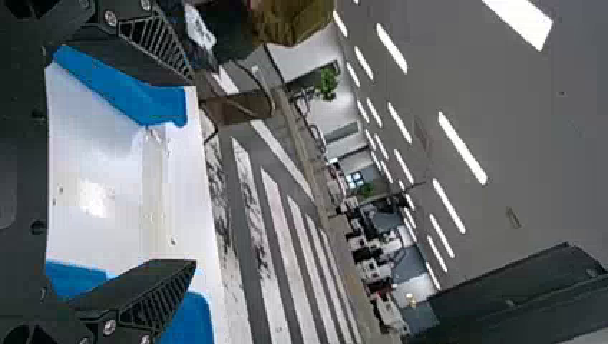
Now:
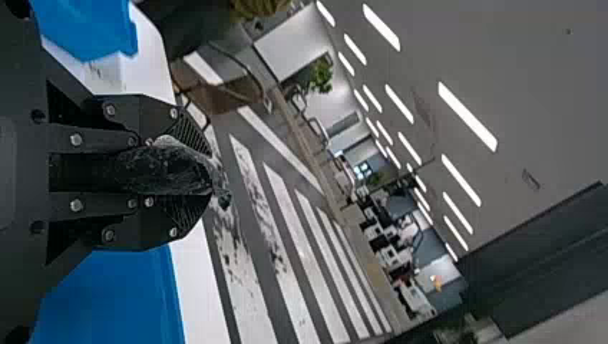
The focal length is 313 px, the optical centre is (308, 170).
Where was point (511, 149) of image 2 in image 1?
[501, 187]
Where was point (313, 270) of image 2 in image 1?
[295, 278]
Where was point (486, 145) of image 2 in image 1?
[476, 177]
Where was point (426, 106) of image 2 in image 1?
[425, 131]
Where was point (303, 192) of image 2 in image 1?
[294, 199]
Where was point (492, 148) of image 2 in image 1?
[481, 181]
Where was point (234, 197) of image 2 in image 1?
[230, 201]
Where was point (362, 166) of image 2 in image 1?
[354, 176]
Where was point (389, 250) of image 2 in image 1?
[370, 262]
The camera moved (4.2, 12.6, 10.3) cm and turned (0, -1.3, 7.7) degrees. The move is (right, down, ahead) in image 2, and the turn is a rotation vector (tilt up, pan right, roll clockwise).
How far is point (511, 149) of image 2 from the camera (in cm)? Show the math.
Match in image 1: (501, 187)
Lens distortion: small
Without the rotation = (501, 187) rotated by (0, 1.3, -7.7) degrees = (511, 160)
Parallax in y = 160 - 149 = 11 px
Pixels from centre = 160 - 170 = -10 px
Depth = (focal length × move down - pixels from centre × move ahead) / parallax = (313 × 12.6 - (-10) × 10.3) / 11 = (3943.8 - (-103)) / 11 = 4046.8 / 11 = 367.9 cm
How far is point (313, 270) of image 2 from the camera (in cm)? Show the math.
Match in image 1: (295, 278)
Lens distortion: small
Without the rotation = (295, 278) rotated by (0, 1.3, -7.7) degrees = (317, 278)
Parallax in y = 278 - 270 = 8 px, too small to triangulate
Depth by eye ≈ 348.9 cm
